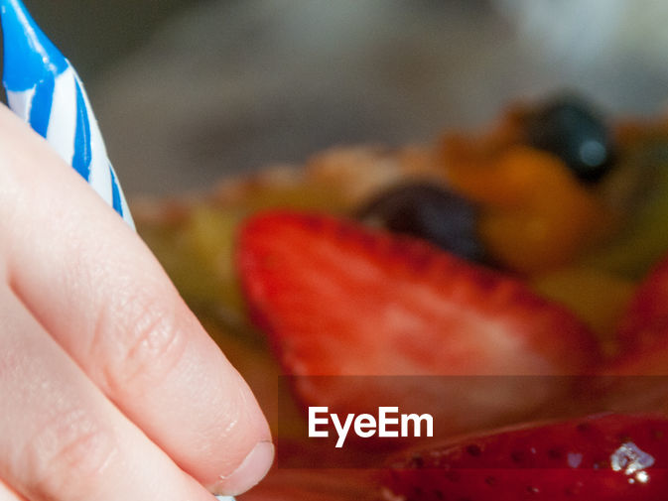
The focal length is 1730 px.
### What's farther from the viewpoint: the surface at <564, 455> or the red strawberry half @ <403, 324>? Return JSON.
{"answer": "red strawberry half @ <403, 324>"}

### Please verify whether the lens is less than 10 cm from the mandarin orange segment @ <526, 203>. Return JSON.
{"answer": false}

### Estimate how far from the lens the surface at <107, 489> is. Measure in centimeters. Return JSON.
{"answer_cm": 12.4}

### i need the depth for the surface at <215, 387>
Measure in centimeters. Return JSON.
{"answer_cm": 12.7}

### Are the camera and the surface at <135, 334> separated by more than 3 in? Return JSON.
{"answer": true}

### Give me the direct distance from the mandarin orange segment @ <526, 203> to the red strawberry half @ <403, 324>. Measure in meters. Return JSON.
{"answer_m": 0.046}

